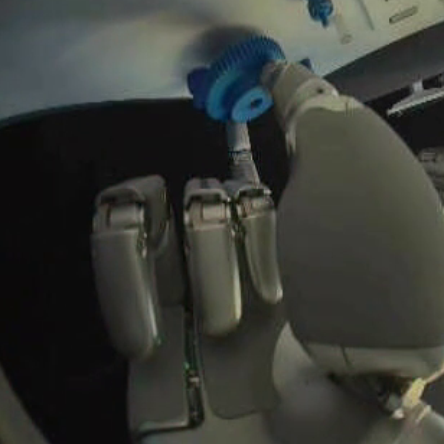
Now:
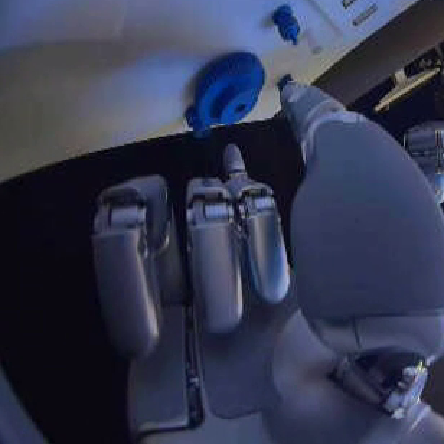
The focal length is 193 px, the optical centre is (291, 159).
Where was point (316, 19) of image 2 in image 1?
[350, 5]
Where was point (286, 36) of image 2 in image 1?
[314, 15]
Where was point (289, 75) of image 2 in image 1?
[307, 60]
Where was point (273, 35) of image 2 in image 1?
[300, 10]
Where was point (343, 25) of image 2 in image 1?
[379, 19]
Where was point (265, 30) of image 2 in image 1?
[292, 3]
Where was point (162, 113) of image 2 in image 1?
[162, 73]
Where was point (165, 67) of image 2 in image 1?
[167, 22]
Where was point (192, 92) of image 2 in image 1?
[198, 57]
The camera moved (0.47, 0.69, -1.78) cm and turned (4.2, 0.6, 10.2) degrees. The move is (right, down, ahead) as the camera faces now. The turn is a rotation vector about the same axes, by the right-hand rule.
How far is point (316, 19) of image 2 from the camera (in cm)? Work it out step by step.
Match in image 1: (350, 5)
Lens distortion: too large to triangulate
Estimated depth ≈ 13.7 cm
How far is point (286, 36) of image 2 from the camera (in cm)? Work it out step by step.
Match in image 1: (314, 15)
Lens distortion: too large to triangulate
Estimated depth ≈ 11.7 cm
